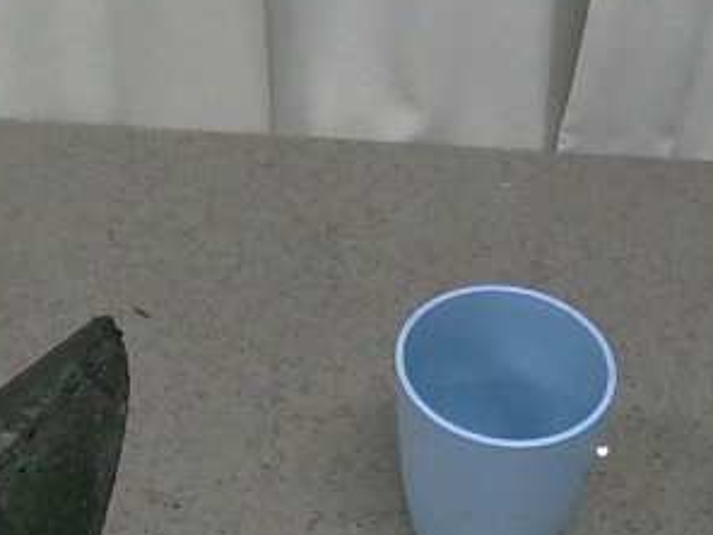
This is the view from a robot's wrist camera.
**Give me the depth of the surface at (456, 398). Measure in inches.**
15.8in

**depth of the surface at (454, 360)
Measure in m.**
0.387m

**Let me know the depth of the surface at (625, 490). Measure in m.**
0.430m

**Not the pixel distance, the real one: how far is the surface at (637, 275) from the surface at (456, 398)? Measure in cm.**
19.6cm

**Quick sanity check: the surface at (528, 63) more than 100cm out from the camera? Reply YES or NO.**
NO

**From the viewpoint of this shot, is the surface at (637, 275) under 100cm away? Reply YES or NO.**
YES

